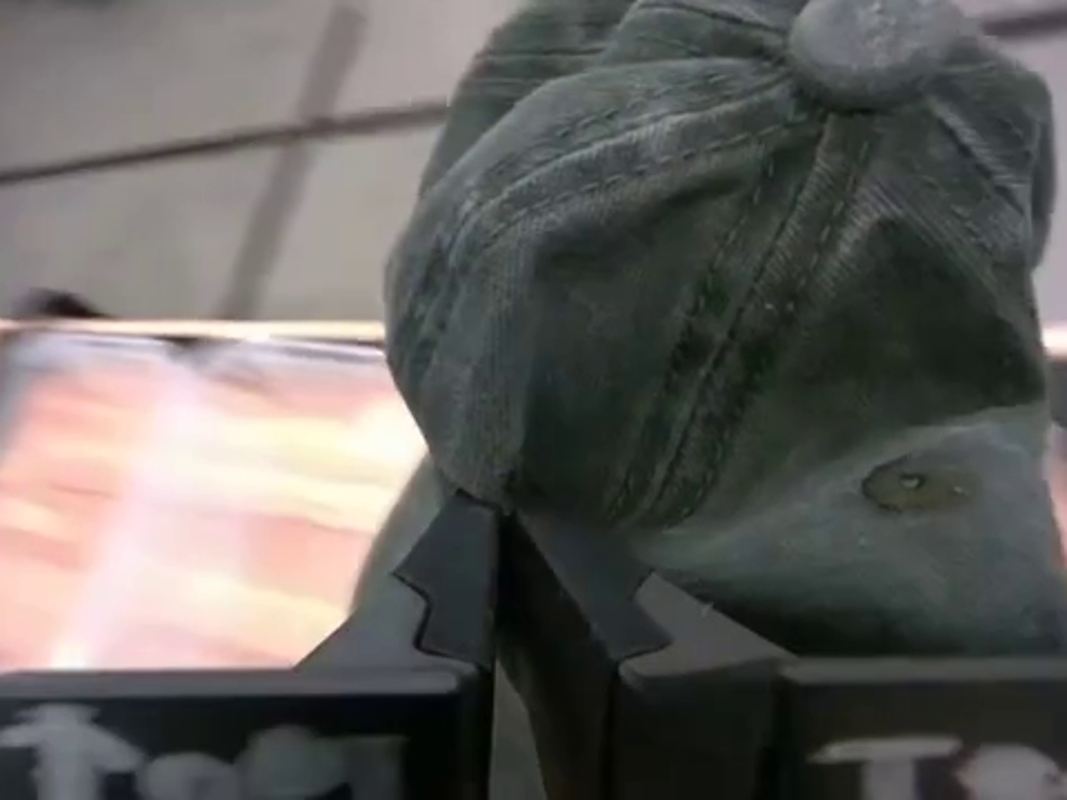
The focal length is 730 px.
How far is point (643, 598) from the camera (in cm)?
6.9
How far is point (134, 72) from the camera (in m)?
2.830
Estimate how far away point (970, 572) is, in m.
0.100
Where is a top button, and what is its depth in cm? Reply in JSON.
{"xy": [870, 45], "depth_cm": 10.2}
